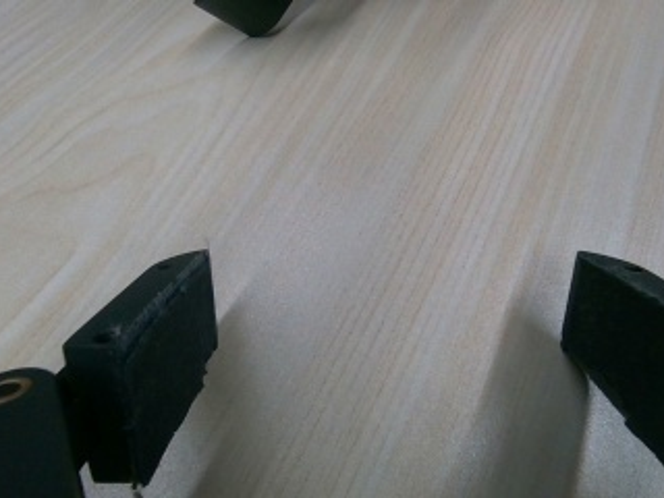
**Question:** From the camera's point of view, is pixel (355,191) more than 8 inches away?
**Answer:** Nope.

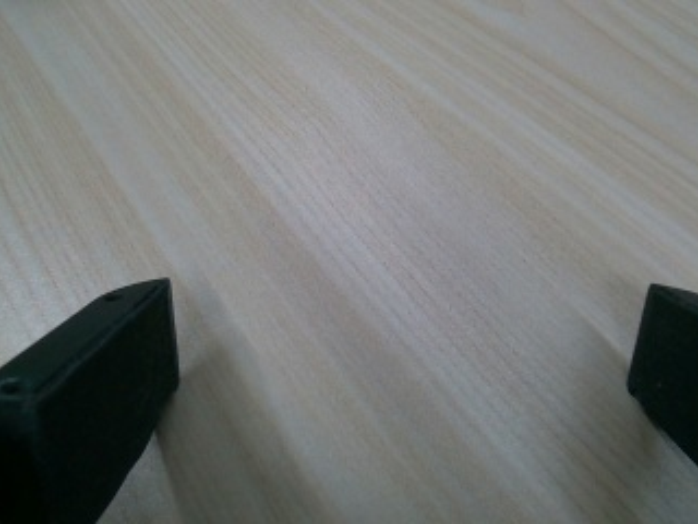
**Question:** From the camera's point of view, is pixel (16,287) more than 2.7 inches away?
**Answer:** Yep.

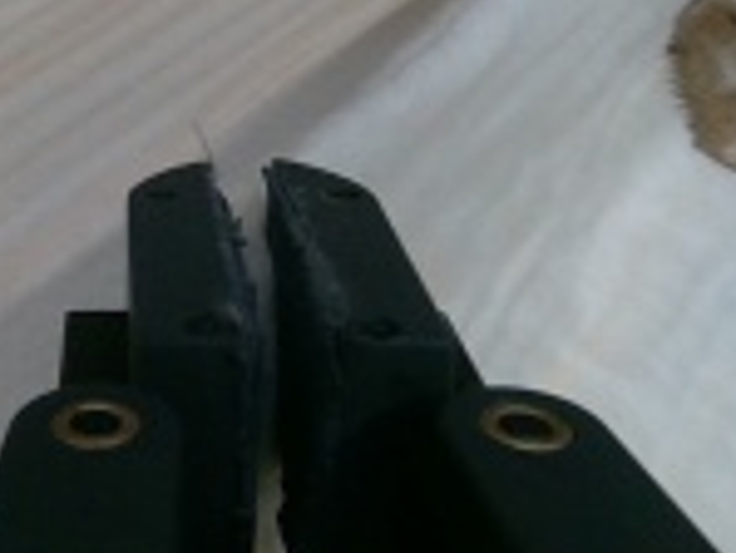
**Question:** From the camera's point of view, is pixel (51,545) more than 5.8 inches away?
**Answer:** Nope.

